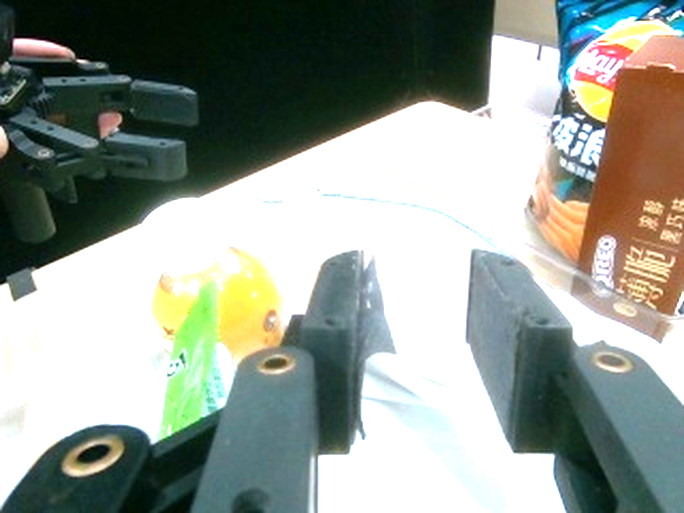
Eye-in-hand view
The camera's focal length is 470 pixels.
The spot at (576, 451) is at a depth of 0.068 meters.
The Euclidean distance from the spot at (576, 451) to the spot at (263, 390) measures 0.048 meters.
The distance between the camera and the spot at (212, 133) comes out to 1.300 meters.
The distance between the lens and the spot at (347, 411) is 0.077 meters.
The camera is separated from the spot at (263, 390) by 0.064 meters.
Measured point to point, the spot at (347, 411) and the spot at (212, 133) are 1.324 meters apart.
